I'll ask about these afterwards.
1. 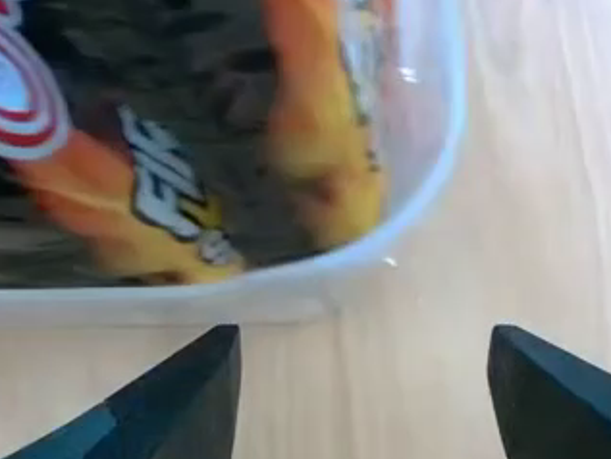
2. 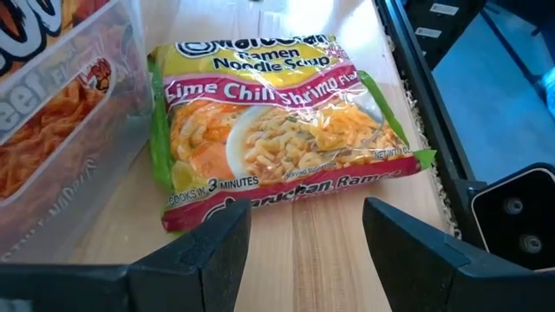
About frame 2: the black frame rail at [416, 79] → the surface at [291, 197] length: 16.8 cm.
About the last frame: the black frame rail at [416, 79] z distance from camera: 23.2 cm.
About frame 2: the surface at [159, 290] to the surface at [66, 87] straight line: 8.7 cm.
